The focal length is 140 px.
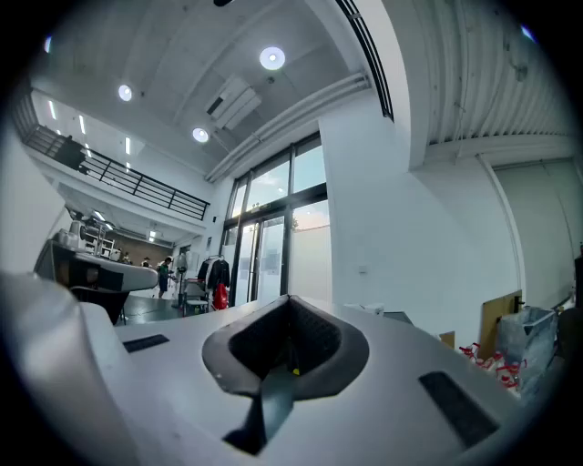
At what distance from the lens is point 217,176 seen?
4723 mm

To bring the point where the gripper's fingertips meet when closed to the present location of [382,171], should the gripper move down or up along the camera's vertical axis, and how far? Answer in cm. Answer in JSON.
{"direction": "up", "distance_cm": 83.4}

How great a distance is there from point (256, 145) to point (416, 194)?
13.358 feet

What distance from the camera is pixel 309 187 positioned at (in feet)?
8.710

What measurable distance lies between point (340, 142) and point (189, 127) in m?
4.834

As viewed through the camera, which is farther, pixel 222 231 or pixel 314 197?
pixel 222 231

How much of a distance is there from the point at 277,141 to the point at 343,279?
366.3cm

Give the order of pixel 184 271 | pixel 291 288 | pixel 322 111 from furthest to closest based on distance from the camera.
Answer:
pixel 184 271 > pixel 322 111 > pixel 291 288

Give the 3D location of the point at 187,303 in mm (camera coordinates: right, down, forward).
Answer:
(-2041, 1459, 2162)

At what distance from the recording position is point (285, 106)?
117.31 inches

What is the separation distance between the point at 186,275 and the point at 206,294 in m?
1.636

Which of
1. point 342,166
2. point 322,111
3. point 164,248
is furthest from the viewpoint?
point 164,248

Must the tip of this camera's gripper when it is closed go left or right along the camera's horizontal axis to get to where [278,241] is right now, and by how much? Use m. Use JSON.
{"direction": "left", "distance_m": 0.233}

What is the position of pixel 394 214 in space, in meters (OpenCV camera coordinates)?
(1.199, -0.180, 1.359)

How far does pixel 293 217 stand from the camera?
269.8 cm

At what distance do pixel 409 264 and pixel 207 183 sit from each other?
633.9cm

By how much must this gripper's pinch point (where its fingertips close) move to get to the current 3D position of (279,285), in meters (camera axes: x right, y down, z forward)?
(-0.196, 0.952, 2.288)

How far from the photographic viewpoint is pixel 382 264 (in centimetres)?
131.6

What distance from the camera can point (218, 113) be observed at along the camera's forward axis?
2909mm

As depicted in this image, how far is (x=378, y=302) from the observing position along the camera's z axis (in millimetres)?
1218

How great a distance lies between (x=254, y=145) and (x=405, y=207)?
3.989 metres

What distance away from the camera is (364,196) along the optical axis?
163.4 cm

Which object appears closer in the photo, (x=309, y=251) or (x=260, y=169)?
(x=309, y=251)

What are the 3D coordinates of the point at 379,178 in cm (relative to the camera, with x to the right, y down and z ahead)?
(116.5, -67.1, 156.5)

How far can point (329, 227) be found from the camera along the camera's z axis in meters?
2.180

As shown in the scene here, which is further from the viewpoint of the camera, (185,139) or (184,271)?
(185,139)

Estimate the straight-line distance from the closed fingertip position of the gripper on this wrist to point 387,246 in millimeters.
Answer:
1634
